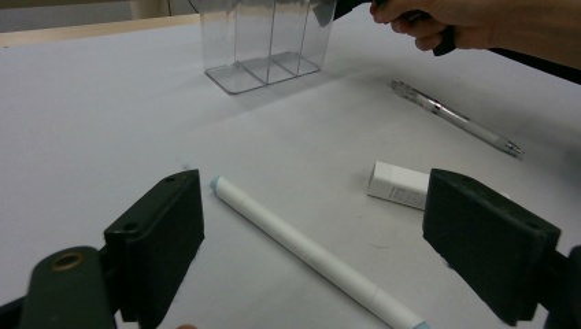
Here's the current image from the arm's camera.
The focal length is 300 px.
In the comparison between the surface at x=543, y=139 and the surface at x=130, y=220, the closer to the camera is the surface at x=130, y=220.
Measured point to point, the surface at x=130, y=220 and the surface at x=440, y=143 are 11 in apart.
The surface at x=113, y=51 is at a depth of 13 in.
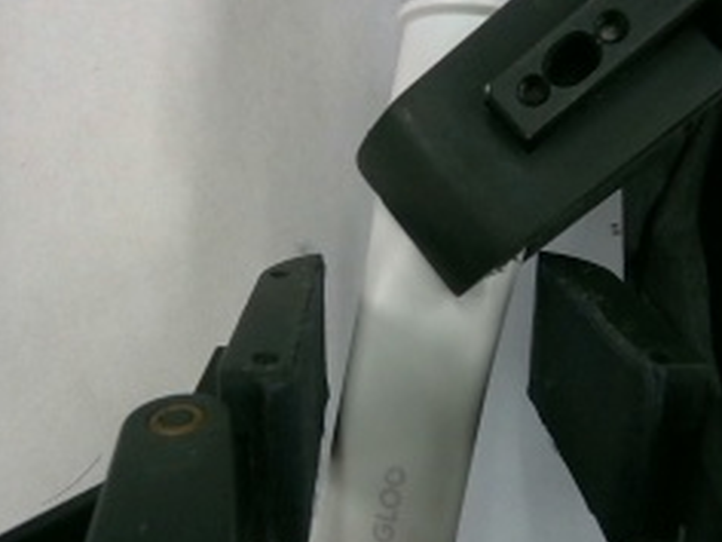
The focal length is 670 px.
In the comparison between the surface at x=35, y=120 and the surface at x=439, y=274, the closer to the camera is the surface at x=439, y=274.
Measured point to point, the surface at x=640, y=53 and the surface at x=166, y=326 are 4 in apart.
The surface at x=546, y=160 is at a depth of 3 in.
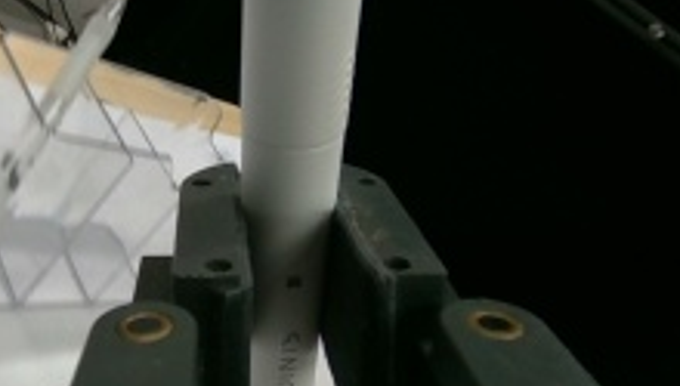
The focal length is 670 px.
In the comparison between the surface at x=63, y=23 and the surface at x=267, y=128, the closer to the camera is the surface at x=267, y=128.
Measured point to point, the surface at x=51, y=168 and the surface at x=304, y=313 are 6 in apart.
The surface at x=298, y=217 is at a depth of 4 in.
